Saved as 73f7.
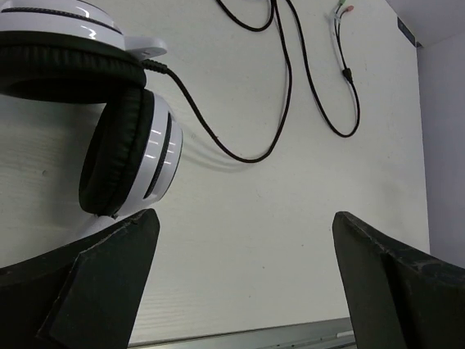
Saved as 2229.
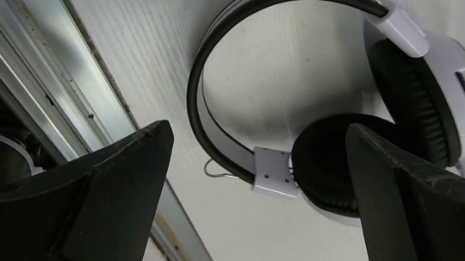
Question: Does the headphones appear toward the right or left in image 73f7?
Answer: left

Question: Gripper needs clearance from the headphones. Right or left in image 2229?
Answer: left

